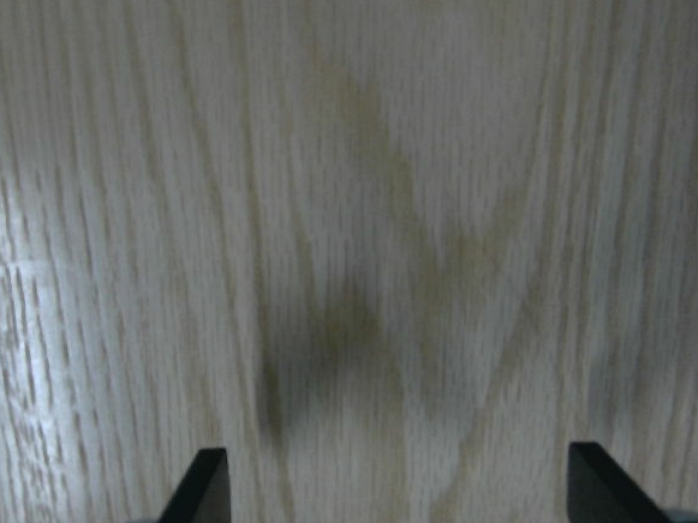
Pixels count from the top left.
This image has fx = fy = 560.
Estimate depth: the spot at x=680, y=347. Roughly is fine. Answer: Somewhere near 18 centimetres.
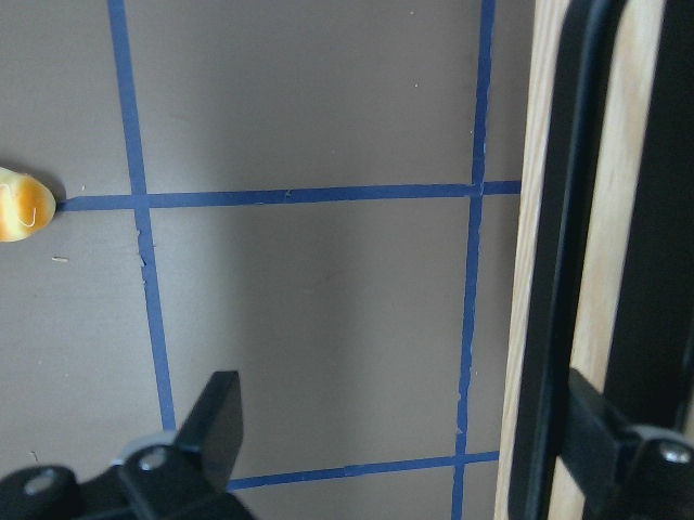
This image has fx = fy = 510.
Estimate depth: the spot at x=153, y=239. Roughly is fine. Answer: Somewhere near 35 centimetres.
